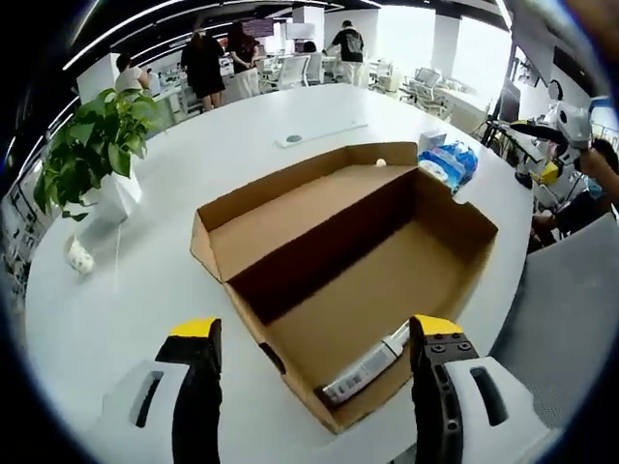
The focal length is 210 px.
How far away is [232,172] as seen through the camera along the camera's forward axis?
1.335ft

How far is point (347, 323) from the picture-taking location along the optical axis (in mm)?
219

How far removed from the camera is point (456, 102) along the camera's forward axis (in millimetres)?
1470

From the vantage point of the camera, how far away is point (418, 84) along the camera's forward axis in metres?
2.676

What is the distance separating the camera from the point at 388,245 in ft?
0.938

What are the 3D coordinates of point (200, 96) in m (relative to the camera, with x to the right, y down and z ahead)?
(-1.470, -1.684, 1.871)

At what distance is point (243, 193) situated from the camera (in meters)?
0.295

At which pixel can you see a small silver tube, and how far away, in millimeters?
(367, 362), 165 millimeters

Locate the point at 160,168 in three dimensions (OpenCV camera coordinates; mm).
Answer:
(-458, -177, 449)

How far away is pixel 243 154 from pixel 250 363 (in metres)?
0.441

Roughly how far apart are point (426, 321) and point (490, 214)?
41.8 centimetres

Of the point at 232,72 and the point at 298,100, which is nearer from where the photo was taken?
the point at 298,100

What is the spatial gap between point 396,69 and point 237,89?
136.43 inches

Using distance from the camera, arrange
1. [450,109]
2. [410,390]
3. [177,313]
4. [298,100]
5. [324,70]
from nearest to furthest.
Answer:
[410,390] < [177,313] < [298,100] < [450,109] < [324,70]

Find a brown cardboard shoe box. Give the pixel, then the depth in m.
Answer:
(368, 290), 0.244 m

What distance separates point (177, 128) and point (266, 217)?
79.3 cm

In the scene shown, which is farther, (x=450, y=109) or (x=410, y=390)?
(x=450, y=109)

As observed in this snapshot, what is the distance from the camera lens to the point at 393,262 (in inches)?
10.58

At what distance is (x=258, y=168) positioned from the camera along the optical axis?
41.1 centimetres

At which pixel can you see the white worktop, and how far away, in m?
(174, 242), 0.291 m
